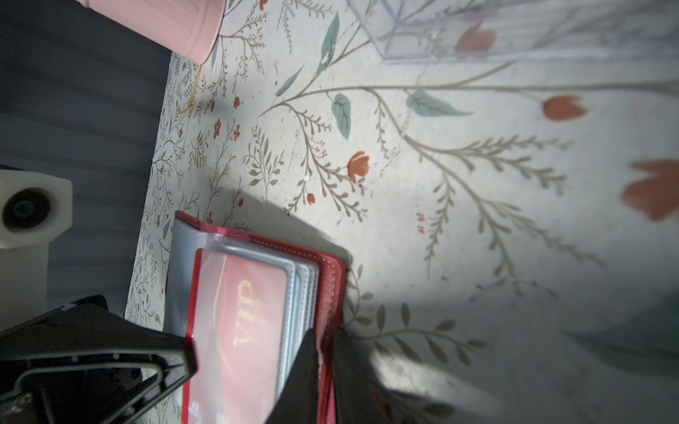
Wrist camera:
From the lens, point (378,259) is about 3.5 in away.
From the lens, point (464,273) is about 2.7 in away.
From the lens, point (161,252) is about 12.2 in away.
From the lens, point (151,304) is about 12.4 in away.
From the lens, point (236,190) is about 7.0 in away.
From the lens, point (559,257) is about 2.2 in away.
